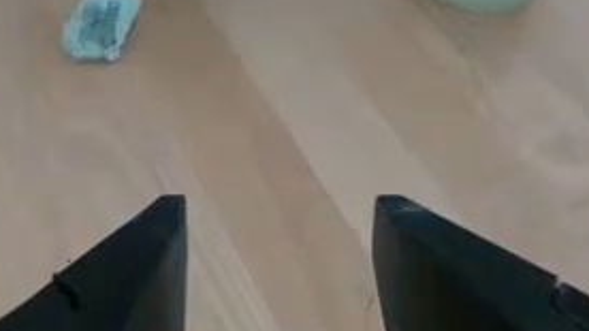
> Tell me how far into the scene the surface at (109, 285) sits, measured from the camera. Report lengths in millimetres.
73 mm.
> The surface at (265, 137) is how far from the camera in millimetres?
307 mm.
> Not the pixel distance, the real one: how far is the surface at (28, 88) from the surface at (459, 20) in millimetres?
227 mm.
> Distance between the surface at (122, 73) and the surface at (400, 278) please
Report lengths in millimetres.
246 mm.
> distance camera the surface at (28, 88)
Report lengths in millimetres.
303 mm.
